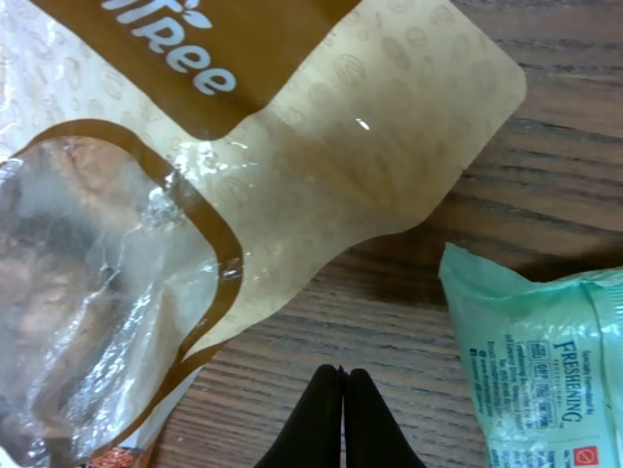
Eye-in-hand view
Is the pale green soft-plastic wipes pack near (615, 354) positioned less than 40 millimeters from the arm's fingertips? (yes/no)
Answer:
No
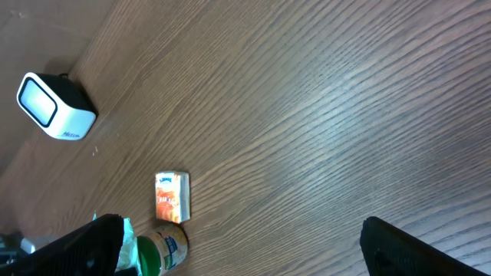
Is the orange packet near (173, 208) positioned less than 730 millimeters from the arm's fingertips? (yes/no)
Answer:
Yes
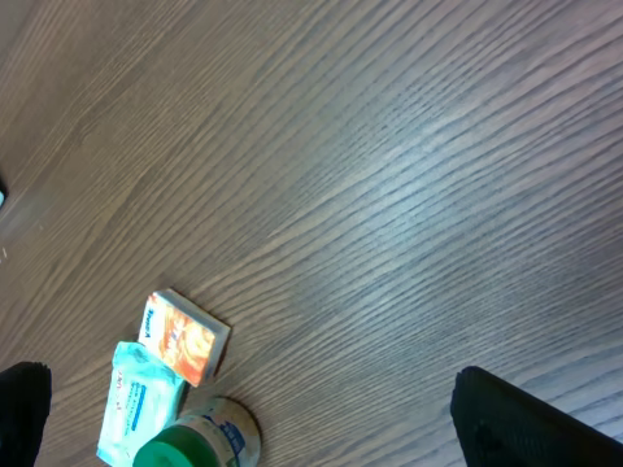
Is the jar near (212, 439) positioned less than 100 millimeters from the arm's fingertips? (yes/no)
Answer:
No
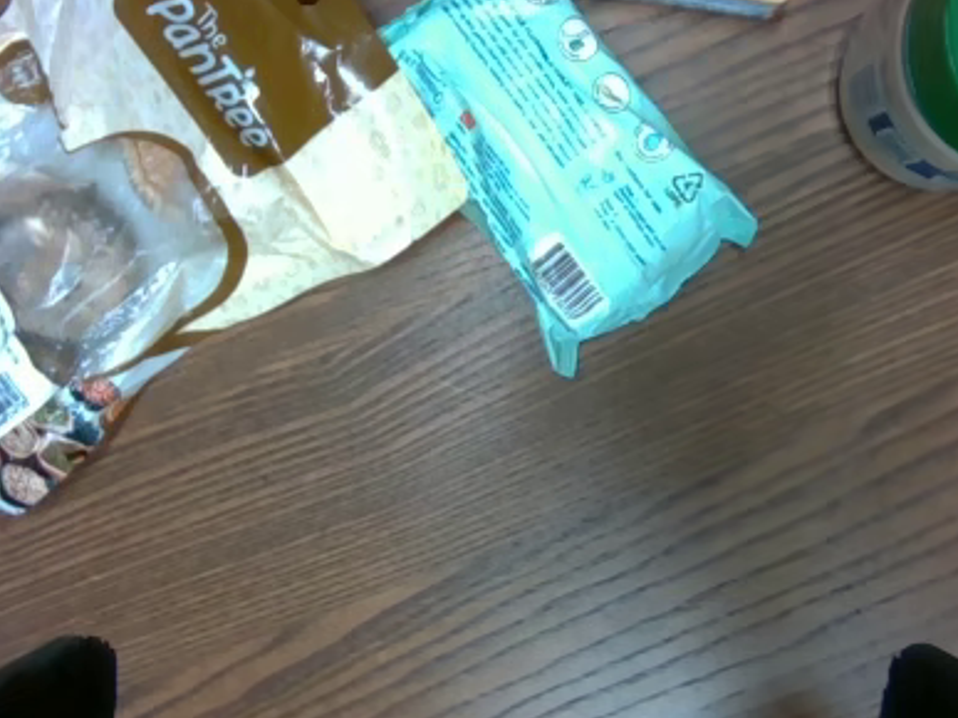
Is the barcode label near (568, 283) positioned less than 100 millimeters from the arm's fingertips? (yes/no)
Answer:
No
